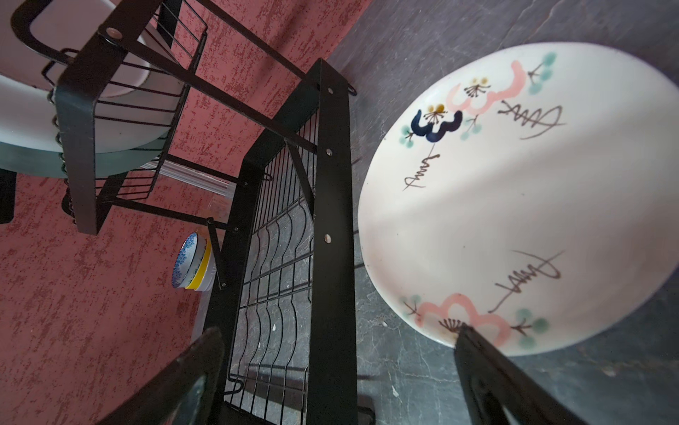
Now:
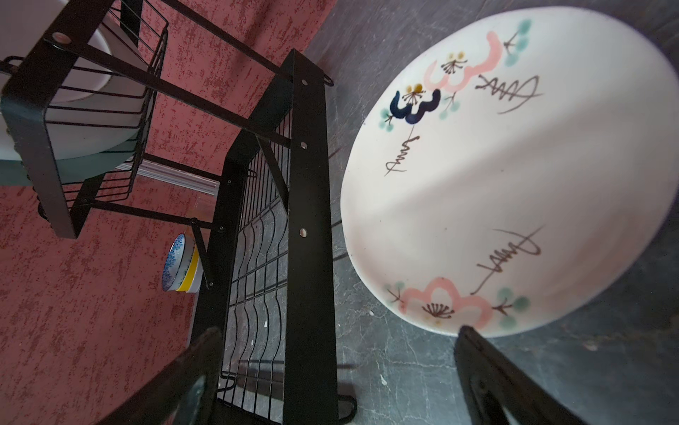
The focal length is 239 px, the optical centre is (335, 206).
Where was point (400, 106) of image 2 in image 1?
[421, 124]
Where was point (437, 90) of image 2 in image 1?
[459, 112]
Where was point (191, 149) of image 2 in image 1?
[207, 151]
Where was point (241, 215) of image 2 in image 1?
[255, 218]
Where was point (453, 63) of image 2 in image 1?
[476, 87]
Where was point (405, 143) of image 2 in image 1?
[425, 161]
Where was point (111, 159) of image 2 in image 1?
[139, 157]
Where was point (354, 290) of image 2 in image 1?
[368, 300]
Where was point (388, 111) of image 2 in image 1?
[408, 128]
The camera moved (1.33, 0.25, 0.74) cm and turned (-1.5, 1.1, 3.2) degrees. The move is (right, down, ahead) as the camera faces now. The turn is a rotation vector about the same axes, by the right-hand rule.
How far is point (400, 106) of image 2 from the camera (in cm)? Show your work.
Same point in image 1: (421, 124)
Lens distortion: small
Without the rotation = (421, 124) rotated by (1.5, -1.1, -3.2) degrees = (412, 113)
Disparity in x = 412 - 400 = 12 px
Pixels from centre = 412 - 335 = 77 px
Depth = (focal length · move right - pixels from centre · move ahead) / disparity = (239 · 1.33 - 77 · 0.74) / 12 = (317.87 - 56.98) / 12 = 260.89 / 12 = 21.7 cm
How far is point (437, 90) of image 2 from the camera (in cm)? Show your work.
Same point in image 1: (459, 112)
Lens distortion: small, but non-square pixels can throw off triangulation
Depth by eye ≈ 19.3 cm
